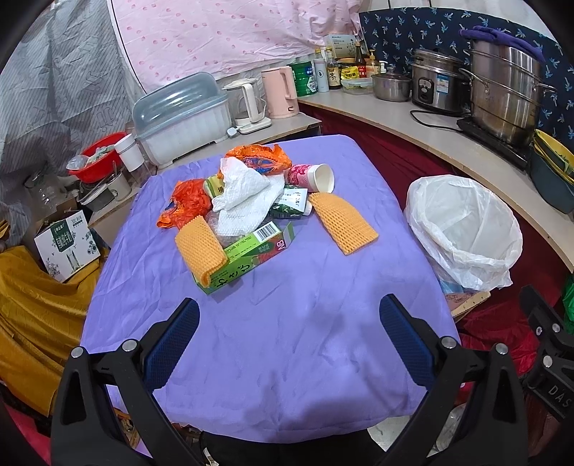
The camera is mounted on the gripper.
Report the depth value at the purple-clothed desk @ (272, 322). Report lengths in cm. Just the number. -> 27.5
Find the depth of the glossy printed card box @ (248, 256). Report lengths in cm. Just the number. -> 31.9
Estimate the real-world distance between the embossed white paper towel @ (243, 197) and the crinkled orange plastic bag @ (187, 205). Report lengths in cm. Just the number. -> 14.4
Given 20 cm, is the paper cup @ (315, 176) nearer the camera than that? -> No.
